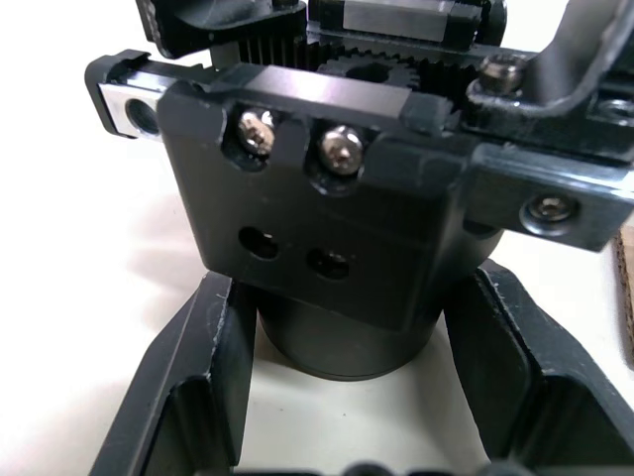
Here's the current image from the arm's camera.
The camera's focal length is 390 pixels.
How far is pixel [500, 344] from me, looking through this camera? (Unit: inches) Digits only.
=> 2.5
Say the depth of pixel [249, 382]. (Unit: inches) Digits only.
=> 3.2
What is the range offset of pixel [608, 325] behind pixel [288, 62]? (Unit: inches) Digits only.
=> 1.1
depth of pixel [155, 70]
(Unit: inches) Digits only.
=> 2.7
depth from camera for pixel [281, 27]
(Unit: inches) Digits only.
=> 2.7
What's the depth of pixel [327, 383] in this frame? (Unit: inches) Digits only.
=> 3.6
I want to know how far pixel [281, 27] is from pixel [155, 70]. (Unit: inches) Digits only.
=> 0.9
